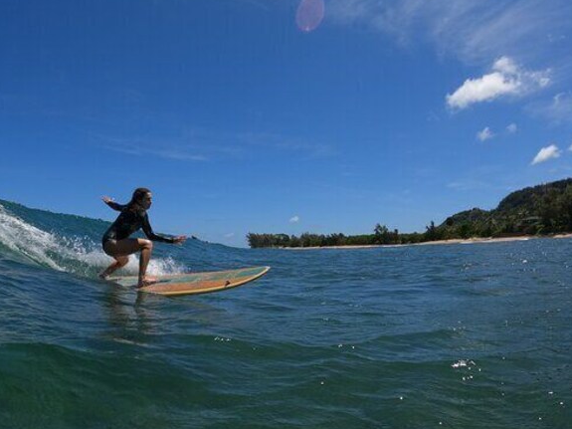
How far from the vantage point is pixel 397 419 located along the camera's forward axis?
14.2 ft

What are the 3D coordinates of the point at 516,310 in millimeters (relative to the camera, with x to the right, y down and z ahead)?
(4453, 1858, 9780)

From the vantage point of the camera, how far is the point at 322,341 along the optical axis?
697 cm

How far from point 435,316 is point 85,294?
692cm

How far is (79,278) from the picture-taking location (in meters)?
11.6

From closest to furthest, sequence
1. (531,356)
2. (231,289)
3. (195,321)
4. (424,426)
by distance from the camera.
(424,426)
(531,356)
(195,321)
(231,289)

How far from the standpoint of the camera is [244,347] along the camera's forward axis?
6356 millimetres

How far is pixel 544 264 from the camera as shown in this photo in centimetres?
2149

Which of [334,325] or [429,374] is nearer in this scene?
[429,374]

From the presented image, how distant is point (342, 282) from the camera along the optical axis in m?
16.8

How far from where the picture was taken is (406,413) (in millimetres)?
4456

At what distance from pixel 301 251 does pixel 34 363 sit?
7007 centimetres

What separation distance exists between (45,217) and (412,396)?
101ft

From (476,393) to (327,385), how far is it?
1.49m

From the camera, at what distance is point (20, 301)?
295 inches

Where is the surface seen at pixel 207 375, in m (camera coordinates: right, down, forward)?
(-0.85, 1.72, 5.08)

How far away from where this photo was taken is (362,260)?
3396 centimetres

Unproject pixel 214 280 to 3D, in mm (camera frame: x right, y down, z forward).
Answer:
(-1970, 1792, 12885)

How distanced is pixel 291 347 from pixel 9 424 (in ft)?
12.5

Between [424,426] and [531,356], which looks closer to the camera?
[424,426]

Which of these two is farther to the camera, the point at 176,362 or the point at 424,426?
the point at 176,362

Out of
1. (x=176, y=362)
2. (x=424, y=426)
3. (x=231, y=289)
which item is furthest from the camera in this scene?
(x=231, y=289)

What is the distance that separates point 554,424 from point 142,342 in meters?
4.46
